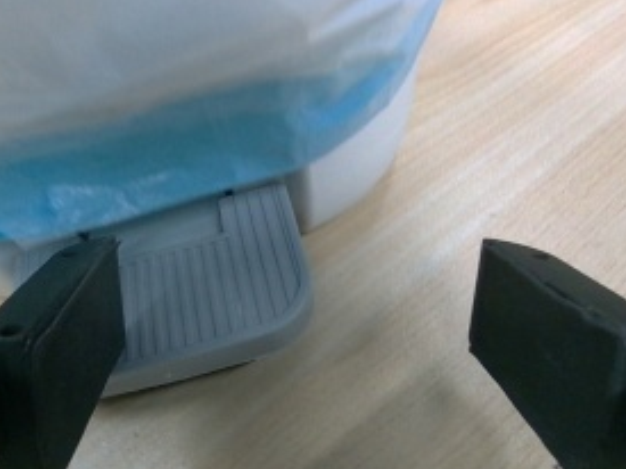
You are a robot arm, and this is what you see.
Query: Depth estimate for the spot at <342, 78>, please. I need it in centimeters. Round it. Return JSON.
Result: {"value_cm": 9}
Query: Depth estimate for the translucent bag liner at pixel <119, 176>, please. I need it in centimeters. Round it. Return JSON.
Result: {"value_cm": 10}
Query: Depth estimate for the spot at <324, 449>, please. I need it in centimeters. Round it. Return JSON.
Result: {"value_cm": 11}
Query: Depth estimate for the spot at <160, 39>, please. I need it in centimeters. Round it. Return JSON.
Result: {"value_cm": 6}
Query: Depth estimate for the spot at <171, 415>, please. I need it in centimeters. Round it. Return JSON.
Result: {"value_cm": 12}
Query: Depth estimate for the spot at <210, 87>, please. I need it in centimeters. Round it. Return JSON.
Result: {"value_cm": 8}
